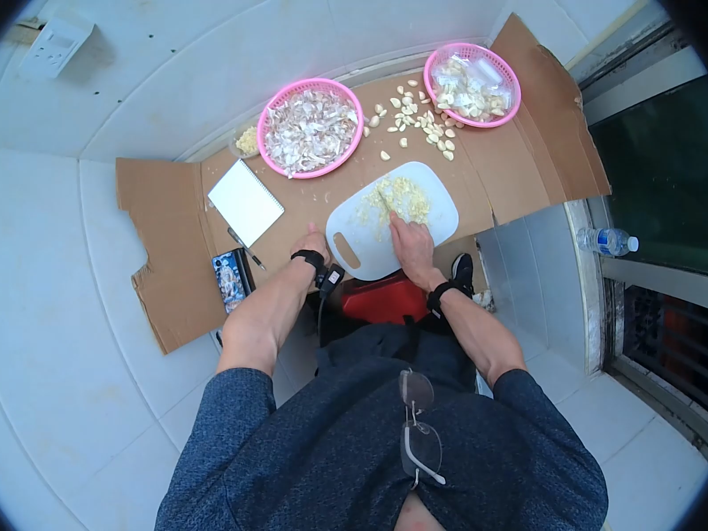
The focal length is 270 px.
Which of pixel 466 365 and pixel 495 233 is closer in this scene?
pixel 466 365

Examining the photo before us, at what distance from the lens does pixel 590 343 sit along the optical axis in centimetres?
58.2

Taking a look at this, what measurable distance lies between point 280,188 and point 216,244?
0.779 feet

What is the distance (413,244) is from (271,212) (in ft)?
1.19

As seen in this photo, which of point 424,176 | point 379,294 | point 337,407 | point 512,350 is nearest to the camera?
point 337,407

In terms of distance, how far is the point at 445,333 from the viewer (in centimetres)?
58.5

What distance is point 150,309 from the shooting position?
0.45m

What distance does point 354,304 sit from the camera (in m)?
1.00

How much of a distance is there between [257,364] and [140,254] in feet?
1.40

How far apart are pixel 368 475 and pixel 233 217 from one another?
675 millimetres

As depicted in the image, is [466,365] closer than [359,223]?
Yes

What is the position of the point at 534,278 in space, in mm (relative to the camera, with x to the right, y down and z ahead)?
(696, 45, 882)

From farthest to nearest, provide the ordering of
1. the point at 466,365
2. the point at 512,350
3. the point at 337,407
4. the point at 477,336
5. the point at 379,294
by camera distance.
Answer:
the point at 379,294, the point at 466,365, the point at 477,336, the point at 512,350, the point at 337,407

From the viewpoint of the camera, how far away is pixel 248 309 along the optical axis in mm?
339

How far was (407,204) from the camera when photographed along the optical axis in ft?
2.07

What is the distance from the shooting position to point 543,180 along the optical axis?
1.907 ft

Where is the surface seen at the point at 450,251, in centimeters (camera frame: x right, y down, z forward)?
(54.3, -8.3, 146.8)

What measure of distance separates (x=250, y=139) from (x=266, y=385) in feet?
1.98

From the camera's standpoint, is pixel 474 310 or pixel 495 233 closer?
pixel 474 310

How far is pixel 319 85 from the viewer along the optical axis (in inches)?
21.77

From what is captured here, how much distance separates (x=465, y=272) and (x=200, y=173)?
1257 mm

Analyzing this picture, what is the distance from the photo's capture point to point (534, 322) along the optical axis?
0.96 m

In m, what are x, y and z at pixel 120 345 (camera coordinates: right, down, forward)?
(-0.439, 0.148, 0.354)
